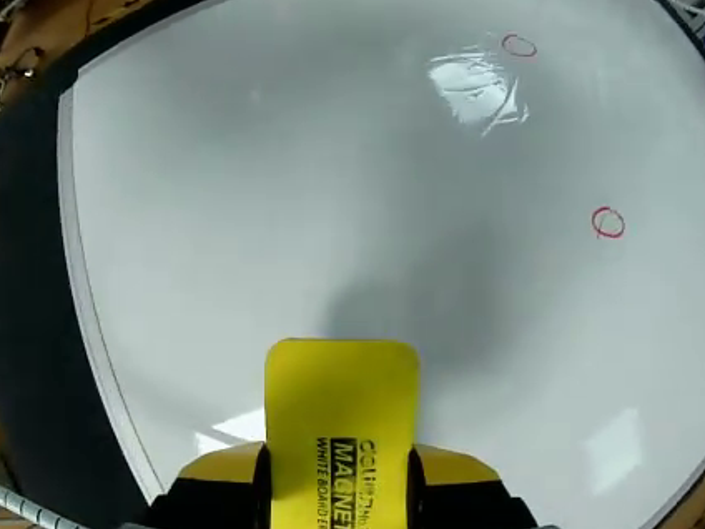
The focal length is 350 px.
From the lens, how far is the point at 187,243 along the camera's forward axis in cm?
18.9

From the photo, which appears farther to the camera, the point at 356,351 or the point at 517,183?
the point at 517,183

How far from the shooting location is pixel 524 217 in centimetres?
19.8

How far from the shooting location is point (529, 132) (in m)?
0.211

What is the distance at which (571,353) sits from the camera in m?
0.183

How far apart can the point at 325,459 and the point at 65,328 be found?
0.206 m

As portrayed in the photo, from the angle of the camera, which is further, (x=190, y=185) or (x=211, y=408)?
(x=190, y=185)

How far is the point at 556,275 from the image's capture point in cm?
19.2

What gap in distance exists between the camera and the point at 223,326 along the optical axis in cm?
18.1

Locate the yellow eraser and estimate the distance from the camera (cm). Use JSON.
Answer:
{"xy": [340, 464], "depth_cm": 9.1}

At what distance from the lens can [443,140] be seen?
0.677ft

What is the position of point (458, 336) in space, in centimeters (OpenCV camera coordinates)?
(5.8, 3.9, 18.3)

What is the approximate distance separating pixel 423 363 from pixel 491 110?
6.82 inches

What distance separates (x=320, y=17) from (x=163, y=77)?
129 millimetres

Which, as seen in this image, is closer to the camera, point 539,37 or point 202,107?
point 202,107

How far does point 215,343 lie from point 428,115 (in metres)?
0.189

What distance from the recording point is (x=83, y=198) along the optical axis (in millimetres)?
194

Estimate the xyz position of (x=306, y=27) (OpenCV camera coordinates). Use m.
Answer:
(-0.033, -0.185, 0.225)
